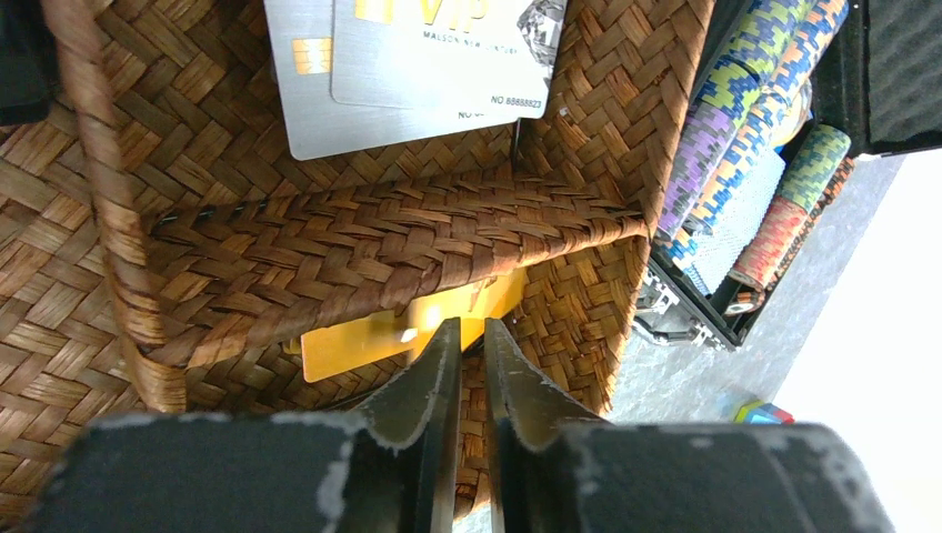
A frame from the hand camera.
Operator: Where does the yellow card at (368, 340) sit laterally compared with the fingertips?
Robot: left: 3.7cm
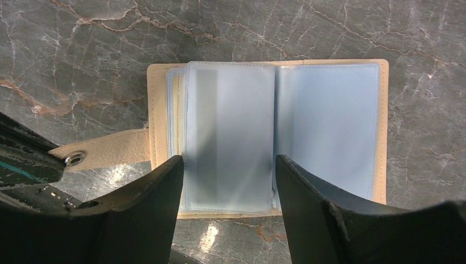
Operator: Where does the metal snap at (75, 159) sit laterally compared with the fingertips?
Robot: left: 7.8cm
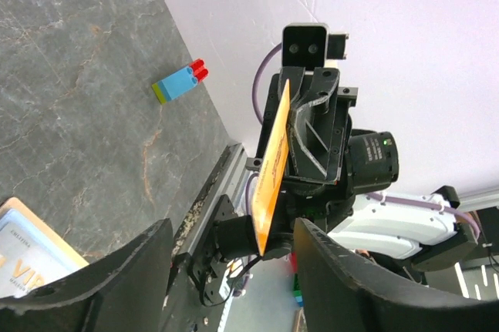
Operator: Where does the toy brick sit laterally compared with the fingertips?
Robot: left: 8.4cm
